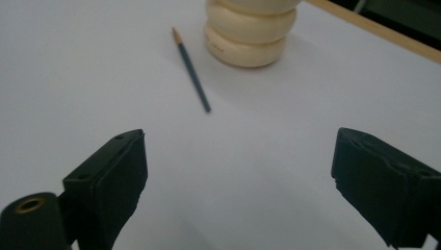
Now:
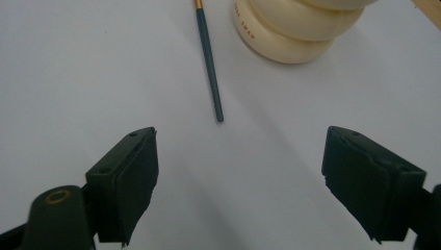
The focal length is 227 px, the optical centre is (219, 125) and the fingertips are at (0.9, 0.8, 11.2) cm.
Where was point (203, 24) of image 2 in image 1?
[184, 53]
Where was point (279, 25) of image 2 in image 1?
[237, 35]
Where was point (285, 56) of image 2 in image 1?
[249, 59]
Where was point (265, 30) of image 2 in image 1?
[229, 43]
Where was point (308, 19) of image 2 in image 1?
[257, 26]
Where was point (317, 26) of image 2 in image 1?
[263, 28]
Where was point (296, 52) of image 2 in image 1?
[257, 54]
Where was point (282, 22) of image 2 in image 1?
[238, 31]
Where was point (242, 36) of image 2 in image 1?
[216, 55]
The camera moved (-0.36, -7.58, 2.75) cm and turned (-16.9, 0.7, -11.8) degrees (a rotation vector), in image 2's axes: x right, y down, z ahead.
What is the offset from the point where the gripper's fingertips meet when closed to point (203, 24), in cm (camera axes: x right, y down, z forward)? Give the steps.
Same point in image 1: (184, 53)
Lens distortion: small
Without the rotation = (184, 53) rotated by (16.9, -0.7, 11.8) degrees = (201, -38)
Disparity in y = -38 − 24 = -62 px
Pixels from centre = -38 − 125 = -163 px
Depth = (focal length × move down − pixels from centre × move ahead) ÷ disparity = (227 × (-7.58) − (-163) × 2.75) ÷ (-62) = (-1720.66 − (-448.25)) ÷ (-62) = -1272.41 ÷ (-62) = 20.5 cm
Right of the camera = (x − centre x) × depth ÷ focal length = (203 − 219) × 20.5 ÷ 227 = -1.4 cm
Down from the camera = (y − centre y) × depth ÷ focal length = (24 − 125) × 20.5 ÷ 227 = -9.1 cm
Offset = (right, down, depth) − fingertips = (-1.4, -9.1, 20.5) − (0.9, 0.8, 11.2) = (-2.3, -9.9, 9.3) cm
Between the fingers? no
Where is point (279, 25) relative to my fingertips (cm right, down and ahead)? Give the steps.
Same point in image 1: (237, 35)
Lens distortion: small
Without the rotation = (237, 35) rotated by (16.9, -0.7, 11.8) degrees = (266, -48)
Disparity in y = -48 − 25 = -73 px
Pixels from centre = -48 − 125 = -173 px
Depth = (focal length × move down − pixels from centre × move ahead) ÷ disparity = (227 × (-7.58) − (-173) × 2.75) ÷ (-73) = (-1720.66 − (-475.75)) ÷ (-73) = -1244.91 ÷ (-73) = 17.1 cm
Right of the camera = (x − centre x) × depth ÷ focal length = (279 − 219) × 17.1 ÷ 227 = 4.5 cm
Down from the camera = (y − centre y) × depth ÷ focal length = (25 − 125) × 17.1 ÷ 227 = -7.5 cm
Offset = (right, down, depth) − fingertips = (4.5, -7.5, 17.1) − (0.9, 0.8, 11.2) = (3.6, -8.3, 5.9) cm
Between the fingers? no
